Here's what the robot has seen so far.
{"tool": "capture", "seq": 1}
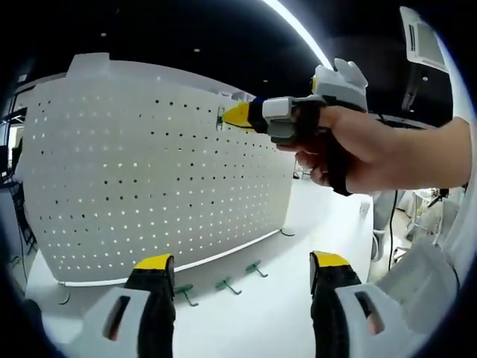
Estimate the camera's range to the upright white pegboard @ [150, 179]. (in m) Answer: About 0.228 m.
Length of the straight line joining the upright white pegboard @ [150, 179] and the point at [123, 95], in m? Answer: About 0.146 m.
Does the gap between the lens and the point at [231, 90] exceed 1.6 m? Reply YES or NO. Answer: YES.
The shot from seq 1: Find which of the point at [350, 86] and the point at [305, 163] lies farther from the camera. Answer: The point at [305, 163].
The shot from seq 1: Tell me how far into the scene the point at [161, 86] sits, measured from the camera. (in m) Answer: About 0.201 m.
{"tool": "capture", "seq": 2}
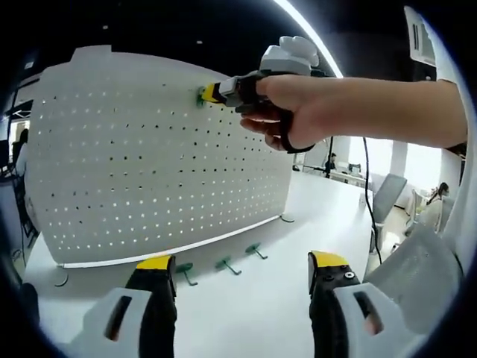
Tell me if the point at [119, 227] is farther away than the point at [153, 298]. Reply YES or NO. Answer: YES.
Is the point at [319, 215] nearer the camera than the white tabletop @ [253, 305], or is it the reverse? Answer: The white tabletop @ [253, 305].
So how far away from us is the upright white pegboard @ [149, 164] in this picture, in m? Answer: About 0.233 m.
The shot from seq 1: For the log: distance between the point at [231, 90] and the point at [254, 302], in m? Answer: About 3.603 m.
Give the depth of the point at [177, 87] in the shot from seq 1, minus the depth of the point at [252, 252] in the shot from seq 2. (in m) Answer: -0.128 m.
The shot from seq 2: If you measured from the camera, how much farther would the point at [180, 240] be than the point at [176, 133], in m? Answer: About 0.059 m.
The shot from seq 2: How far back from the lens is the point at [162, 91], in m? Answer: About 0.210 m.
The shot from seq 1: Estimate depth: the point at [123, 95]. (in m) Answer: About 0.163 m.
